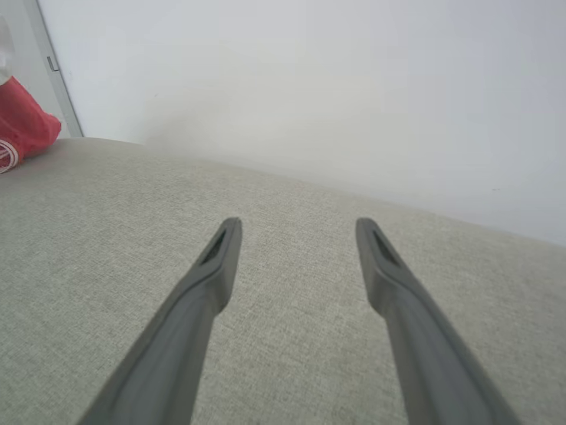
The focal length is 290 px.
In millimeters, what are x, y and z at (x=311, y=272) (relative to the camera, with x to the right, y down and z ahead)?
(22, 47, 225)

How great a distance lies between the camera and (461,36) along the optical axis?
1.207ft

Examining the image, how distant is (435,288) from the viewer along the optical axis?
0.698 feet

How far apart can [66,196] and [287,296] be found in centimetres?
28.4

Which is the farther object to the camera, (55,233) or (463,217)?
(463,217)

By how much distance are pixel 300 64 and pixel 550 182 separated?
1.391ft

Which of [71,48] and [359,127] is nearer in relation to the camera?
[359,127]

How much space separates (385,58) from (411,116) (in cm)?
9.6

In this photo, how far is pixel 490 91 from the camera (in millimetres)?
380

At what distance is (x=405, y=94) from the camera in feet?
1.41

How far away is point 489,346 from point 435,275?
63mm

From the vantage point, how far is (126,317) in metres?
0.19

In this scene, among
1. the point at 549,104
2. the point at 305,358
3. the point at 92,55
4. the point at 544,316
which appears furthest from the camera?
the point at 92,55

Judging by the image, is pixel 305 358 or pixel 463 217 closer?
pixel 305 358

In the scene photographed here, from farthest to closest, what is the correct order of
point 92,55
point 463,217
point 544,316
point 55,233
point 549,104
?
1. point 92,55
2. point 463,217
3. point 549,104
4. point 55,233
5. point 544,316

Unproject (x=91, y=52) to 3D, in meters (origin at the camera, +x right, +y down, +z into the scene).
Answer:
(-0.455, -0.381, 0.677)

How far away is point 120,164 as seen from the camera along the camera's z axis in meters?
0.41

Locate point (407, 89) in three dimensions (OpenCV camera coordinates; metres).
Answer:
(0.189, -0.187, 0.425)

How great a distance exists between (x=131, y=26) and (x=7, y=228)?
0.52 m

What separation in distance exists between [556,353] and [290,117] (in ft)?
1.56

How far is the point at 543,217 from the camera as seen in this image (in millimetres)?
417

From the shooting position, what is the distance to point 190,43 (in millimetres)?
553

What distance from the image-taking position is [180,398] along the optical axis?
61 mm
